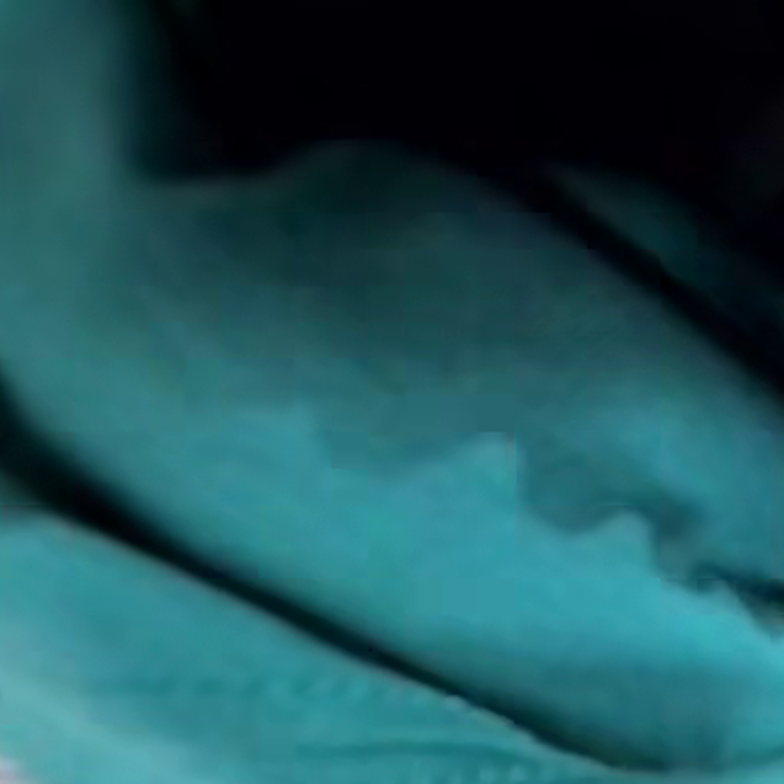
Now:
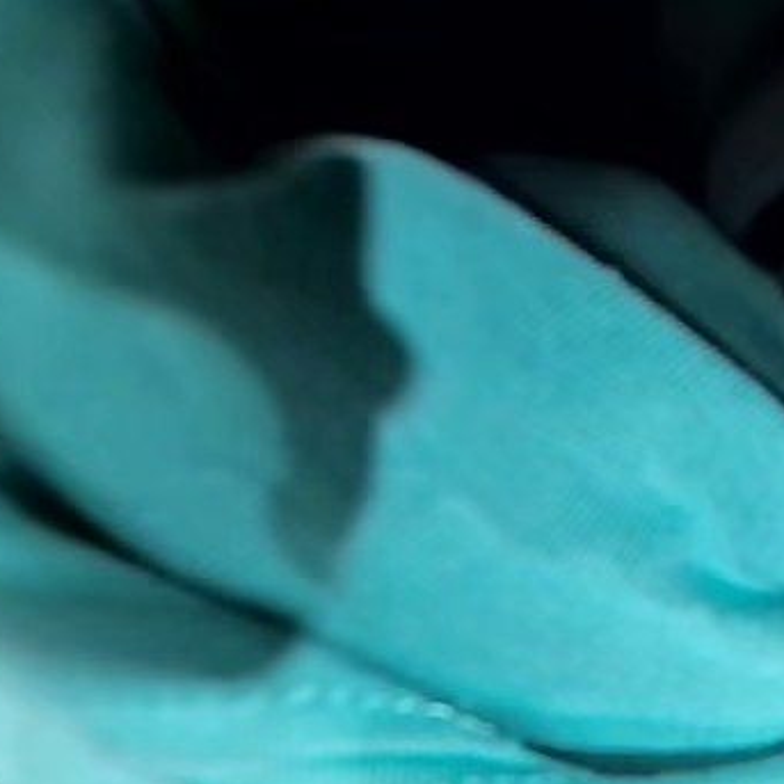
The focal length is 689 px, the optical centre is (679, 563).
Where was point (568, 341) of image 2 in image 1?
moved
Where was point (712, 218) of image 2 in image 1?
on the gripper
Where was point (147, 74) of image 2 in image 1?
on the gripper
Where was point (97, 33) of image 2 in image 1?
on the gripper
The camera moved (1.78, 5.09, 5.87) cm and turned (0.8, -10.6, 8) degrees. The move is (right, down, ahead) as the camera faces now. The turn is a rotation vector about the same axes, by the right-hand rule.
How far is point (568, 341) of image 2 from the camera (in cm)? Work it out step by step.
Same point in image 1: it moved, so can't triangulate
Depth ~ 6.5 cm
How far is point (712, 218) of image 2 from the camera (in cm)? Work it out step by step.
Same point in image 1: it moves with the camera, so can't triangulate
Depth ~ 7.1 cm
